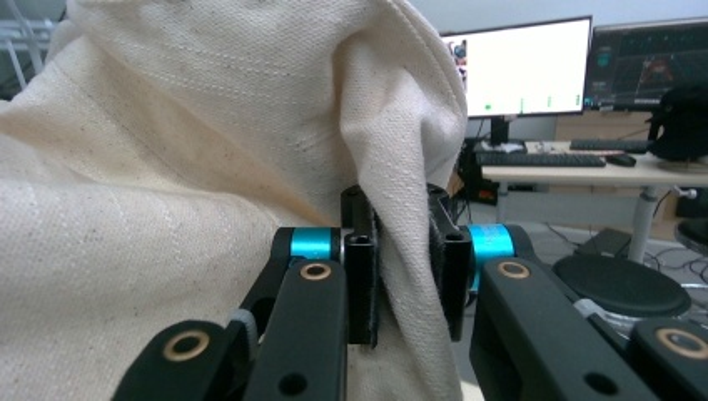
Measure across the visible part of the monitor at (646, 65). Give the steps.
Actual size ≈ 32.2 cm
Endpoints: (646, 24), (646, 111)
Apparent size = 111 − 24 = 87 px
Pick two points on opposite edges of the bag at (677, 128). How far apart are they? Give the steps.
Actual size ≈ 23.1 cm
Endpoints: (677, 87), (677, 159)
Apparent size = 159 − 87 = 72 px
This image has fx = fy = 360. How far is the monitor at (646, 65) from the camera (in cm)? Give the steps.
Distance = focal length × actual size / apparent size = 360 × 32.2 / 87 = 133.2 cm
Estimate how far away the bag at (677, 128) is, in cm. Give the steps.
Distance = focal length × actual size / apparent size = 360 × 23.1 / 72 = 115.5 cm
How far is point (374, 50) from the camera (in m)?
0.109
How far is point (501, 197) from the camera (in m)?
1.683
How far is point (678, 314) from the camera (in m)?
0.872
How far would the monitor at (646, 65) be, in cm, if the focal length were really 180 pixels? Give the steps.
Distance = focal length × actual size / apparent size = 180 × 32.2 / 87 = 66.6 cm
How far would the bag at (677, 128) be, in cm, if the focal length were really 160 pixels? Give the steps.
Distance = focal length × actual size / apparent size = 160 × 23.1 / 72 = 51.3 cm
